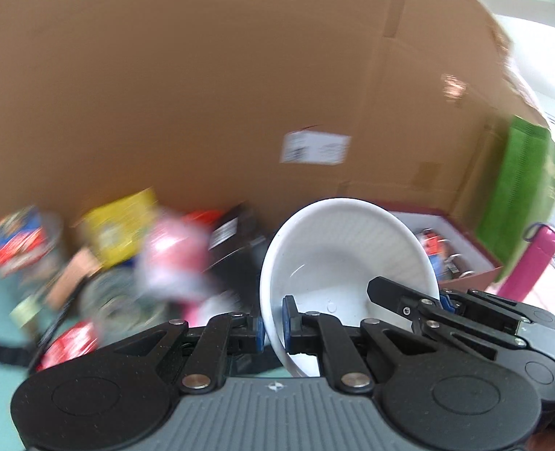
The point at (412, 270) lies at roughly 6 inches from the camera.
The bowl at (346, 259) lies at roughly 7 inches from the camera.
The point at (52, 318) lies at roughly 8 inches from the camera.
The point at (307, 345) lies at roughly 4 inches from the camera.
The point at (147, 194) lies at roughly 12 inches from the camera.
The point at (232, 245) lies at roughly 10 inches from the camera.
